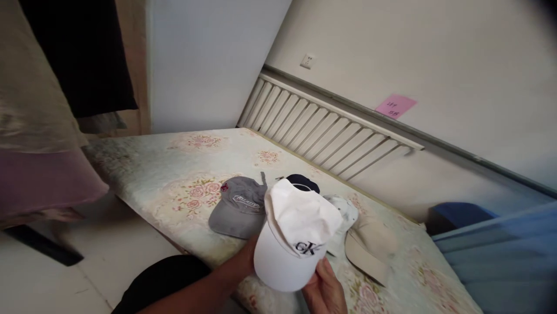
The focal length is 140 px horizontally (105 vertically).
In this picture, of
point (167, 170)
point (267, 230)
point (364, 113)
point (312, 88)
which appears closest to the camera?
point (267, 230)

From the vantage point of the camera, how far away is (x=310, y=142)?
1.082 m

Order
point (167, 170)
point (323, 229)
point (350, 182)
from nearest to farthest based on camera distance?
1. point (323, 229)
2. point (167, 170)
3. point (350, 182)

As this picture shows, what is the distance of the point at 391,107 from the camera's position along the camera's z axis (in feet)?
2.624

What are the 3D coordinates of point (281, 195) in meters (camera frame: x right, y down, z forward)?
(0.008, 0.109, 0.305)

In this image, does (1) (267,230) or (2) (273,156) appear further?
(2) (273,156)

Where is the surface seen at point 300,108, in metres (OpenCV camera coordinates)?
(0.162, -0.470, 1.010)

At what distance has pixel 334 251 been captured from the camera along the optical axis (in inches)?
17.37

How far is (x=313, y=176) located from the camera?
2.850 feet

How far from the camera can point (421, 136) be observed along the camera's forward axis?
76.6cm

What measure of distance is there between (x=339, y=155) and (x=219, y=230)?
3.040 ft

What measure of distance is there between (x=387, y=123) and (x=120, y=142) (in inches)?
49.73

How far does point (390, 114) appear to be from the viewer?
813 millimetres

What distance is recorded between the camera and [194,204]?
1.365 feet

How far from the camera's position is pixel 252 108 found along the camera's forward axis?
1.177 meters

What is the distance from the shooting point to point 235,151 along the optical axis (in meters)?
0.769

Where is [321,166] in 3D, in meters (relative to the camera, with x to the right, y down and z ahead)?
(0.340, 0.099, 1.101)

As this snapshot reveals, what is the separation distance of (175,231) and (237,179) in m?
0.252

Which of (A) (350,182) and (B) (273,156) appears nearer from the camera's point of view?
(B) (273,156)

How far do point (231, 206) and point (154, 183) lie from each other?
0.818 feet

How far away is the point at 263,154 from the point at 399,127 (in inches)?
31.44

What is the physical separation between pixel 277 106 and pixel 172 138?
77.6cm

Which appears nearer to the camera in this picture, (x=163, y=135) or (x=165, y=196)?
(x=165, y=196)
